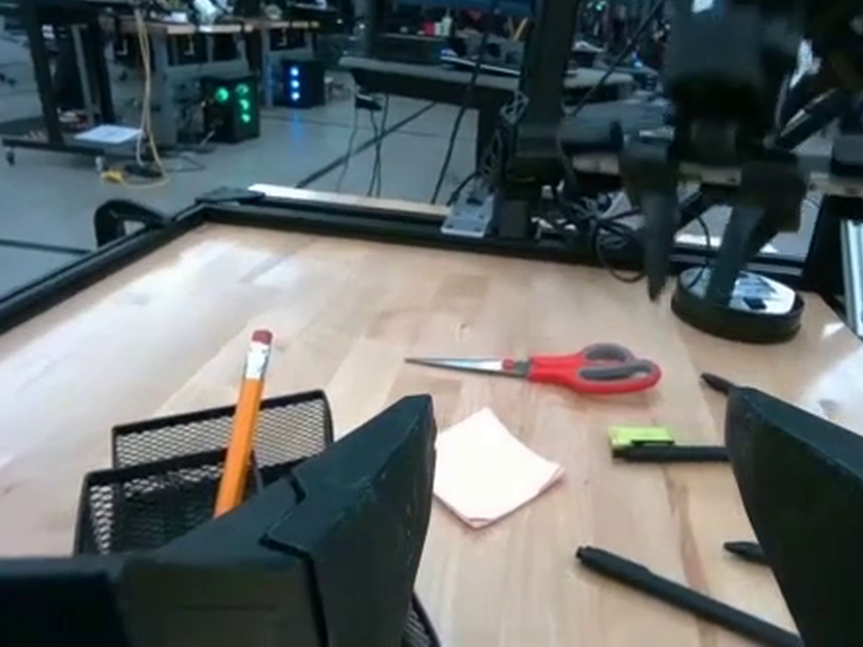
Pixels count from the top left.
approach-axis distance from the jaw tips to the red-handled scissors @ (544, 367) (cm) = 35
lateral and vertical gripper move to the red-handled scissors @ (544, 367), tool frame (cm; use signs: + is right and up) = (1, -16)
